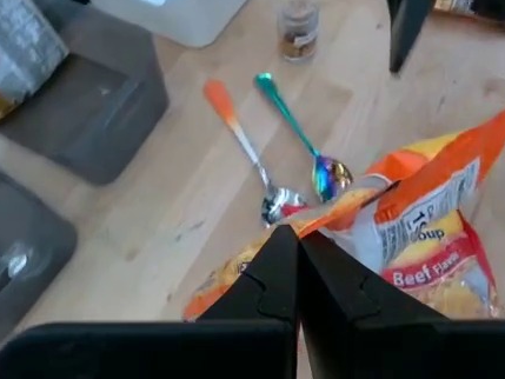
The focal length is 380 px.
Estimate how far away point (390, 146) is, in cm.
35.3
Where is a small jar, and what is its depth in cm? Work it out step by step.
Pixel: (297, 19)
Opposite edges: (279, 27), (317, 27)
Size in pixels = 317 − 279 = 38 px
Actual size ≈ 3.6 cm
Depth = focal length × actual size ÷ size in pixels = 380 × 3.6 ÷ 38 = 36.0 cm
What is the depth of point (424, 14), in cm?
15.6
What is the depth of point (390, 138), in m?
0.356
